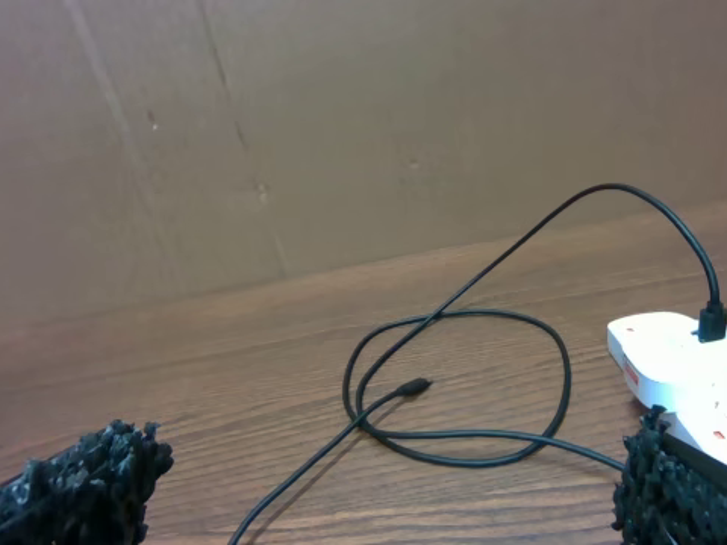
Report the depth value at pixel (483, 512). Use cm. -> Around 27.8 cm.
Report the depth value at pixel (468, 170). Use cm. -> Around 58.3 cm.
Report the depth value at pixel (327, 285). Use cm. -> Around 60.5 cm.
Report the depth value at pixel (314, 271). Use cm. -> Around 65.3 cm.
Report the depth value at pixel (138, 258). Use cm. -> Around 66.4 cm.
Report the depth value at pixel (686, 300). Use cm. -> Around 40.5 cm.
